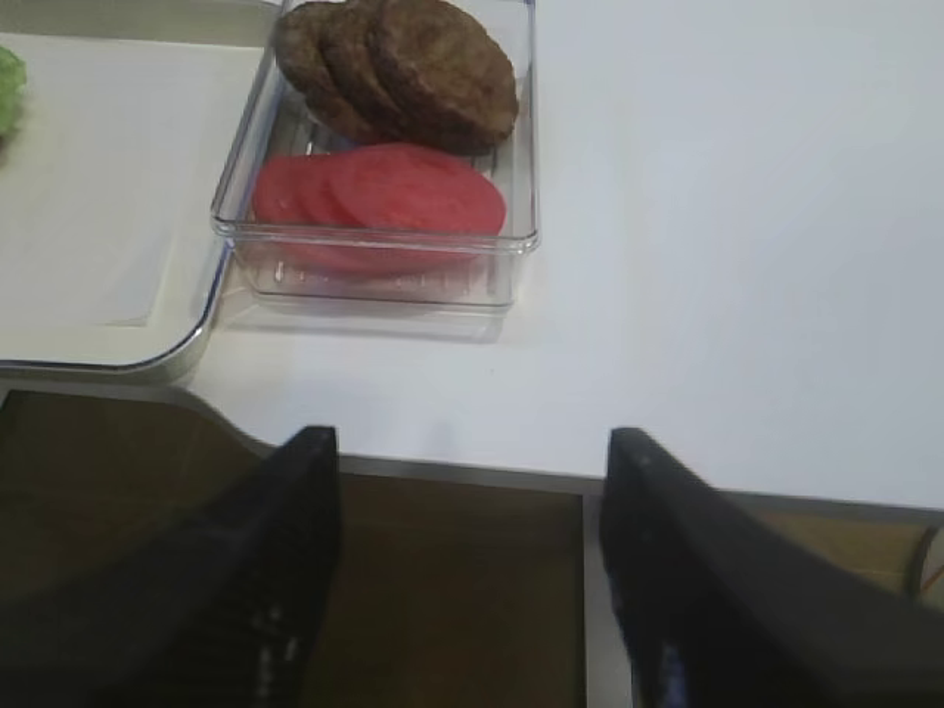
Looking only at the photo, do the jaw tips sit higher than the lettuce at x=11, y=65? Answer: no
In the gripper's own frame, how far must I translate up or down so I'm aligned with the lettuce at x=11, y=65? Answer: 2.3 inches up
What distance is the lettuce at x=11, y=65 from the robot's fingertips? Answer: approx 14.4 inches
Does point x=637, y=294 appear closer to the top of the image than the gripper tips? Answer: yes
